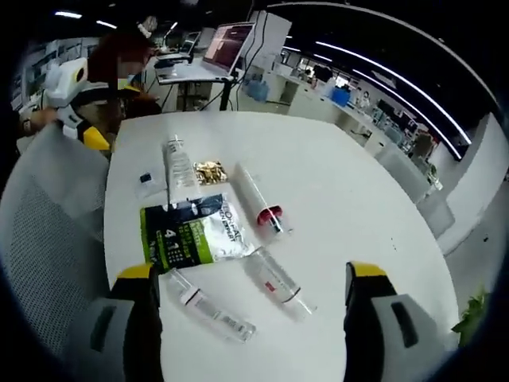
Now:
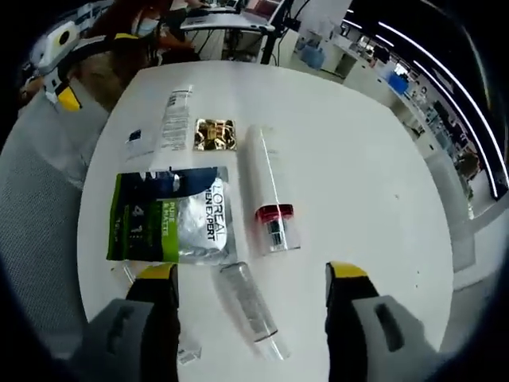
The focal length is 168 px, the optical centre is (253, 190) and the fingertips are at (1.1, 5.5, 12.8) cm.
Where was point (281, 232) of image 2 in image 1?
[278, 225]
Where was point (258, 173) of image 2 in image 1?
[251, 192]
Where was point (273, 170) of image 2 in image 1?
[259, 188]
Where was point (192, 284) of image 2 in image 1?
[228, 275]
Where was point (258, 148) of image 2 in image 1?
[247, 176]
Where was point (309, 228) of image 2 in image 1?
[297, 218]
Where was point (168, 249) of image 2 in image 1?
[203, 255]
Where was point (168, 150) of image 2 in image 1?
[181, 186]
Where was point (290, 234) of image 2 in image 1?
[284, 223]
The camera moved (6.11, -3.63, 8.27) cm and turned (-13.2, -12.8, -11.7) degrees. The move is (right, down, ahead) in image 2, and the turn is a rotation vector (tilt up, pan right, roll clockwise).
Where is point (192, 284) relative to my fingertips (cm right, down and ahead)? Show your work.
Match in image 1: (228, 275)
Lens distortion: too large to triangulate
Estimated depth ≈ 14.7 cm
Right of the camera ≈ -6.3 cm
Down from the camera ≈ 9.8 cm
From the fingertips = (right, down, depth) - fingertips = (-6.3, 9.8, 14.7) - (1.1, 5.5, 12.8) = (-7.4, 4.3, 1.9) cm
Between the fingers? no
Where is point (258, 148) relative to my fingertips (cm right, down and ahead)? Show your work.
Match in image 1: (247, 176)
Lens distortion: small
With the camera's turn undone = (247, 176) rotated by (13.2, 12.8, 11.7) degrees = (293, 138)
Disparity in x = 293 - 258 = 35 px
Pixels from centre = 293 - 253 = 40 px
Depth = (focal length × move right - pixels from centre × move ahead) / disparity = (168 × 6.11 - 40 × 8.27) / 35 = (1026.48 - 330.8) / 35 = 695.68 / 35 = 19.9 cm
Right of the camera ≈ 0.6 cm
Down from the camera ≈ -5.2 cm
From the fingertips = (right, down, depth) - fingertips = (0.6, -5.2, 19.9) - (1.1, 5.5, 12.8) = (-0.5, -10.7, 7.1) cm
Between the fingers? no
